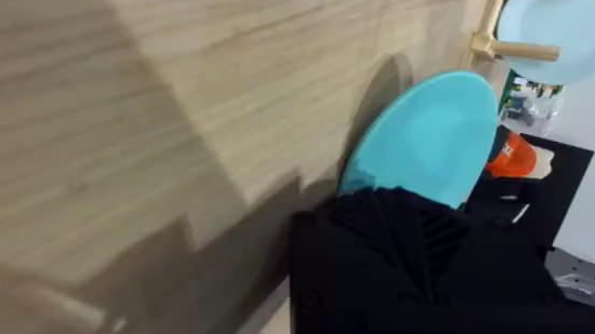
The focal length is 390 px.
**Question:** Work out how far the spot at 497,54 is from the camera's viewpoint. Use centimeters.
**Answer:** 41.1 cm, roughly.

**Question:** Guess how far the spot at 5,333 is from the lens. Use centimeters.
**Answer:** Looks like 7.1 cm.

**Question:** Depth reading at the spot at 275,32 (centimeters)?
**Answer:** 11.4 cm or so.

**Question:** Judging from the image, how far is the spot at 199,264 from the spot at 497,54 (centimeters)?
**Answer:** They're about 40.3 cm apart.

